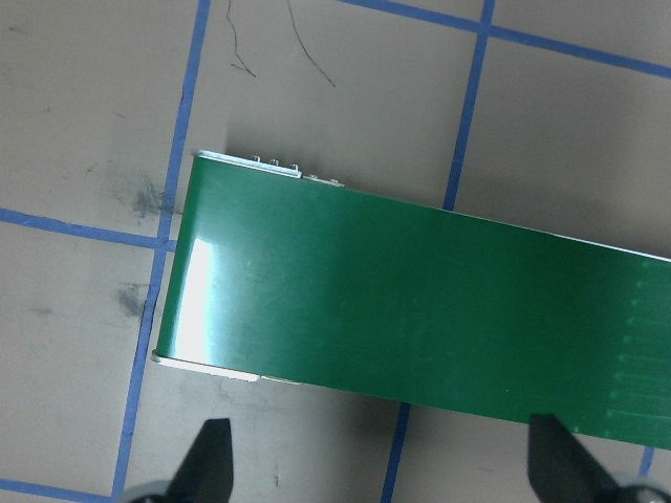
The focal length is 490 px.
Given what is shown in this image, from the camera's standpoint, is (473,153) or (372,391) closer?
(372,391)

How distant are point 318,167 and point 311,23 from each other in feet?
0.406

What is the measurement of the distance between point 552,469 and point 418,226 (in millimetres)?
250

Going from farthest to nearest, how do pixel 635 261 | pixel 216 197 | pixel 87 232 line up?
pixel 87 232 → pixel 635 261 → pixel 216 197

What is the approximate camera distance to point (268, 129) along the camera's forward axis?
42.3 centimetres

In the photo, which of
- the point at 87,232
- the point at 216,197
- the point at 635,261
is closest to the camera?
the point at 216,197

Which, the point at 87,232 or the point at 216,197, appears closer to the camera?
the point at 216,197

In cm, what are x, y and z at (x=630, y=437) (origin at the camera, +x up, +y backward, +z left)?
(-15.2, -38.7, -23.2)

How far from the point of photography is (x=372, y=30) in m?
0.423

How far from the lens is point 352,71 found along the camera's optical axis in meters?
0.424

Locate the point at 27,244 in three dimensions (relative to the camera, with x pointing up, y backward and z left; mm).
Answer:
(3, -417, 271)

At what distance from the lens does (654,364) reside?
38.5 cm

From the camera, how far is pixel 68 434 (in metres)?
0.428

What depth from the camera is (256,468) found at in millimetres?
439

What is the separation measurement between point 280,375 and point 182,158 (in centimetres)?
20.4

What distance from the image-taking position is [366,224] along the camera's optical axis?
1.195ft

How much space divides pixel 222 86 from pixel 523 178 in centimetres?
27.9

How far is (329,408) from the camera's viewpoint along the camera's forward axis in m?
0.440

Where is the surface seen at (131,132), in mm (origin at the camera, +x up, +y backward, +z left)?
(100, -416, 180)

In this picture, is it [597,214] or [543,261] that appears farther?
[597,214]

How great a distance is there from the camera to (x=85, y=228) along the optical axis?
419mm

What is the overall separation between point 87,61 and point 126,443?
0.335 m

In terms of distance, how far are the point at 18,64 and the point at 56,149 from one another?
3.04 inches
